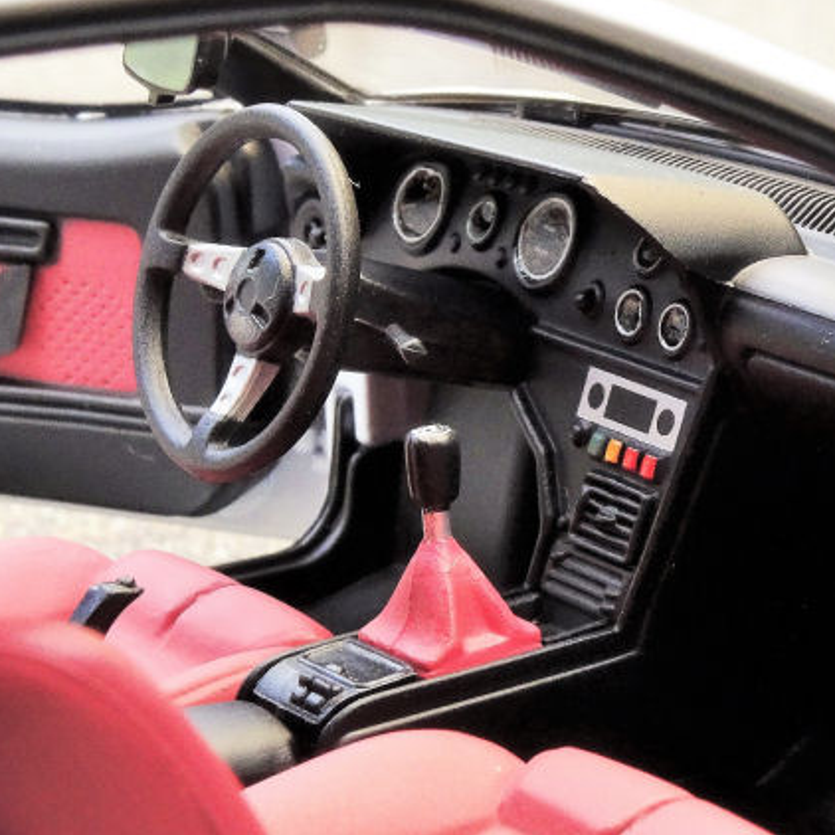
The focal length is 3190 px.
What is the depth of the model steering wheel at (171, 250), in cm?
16.8
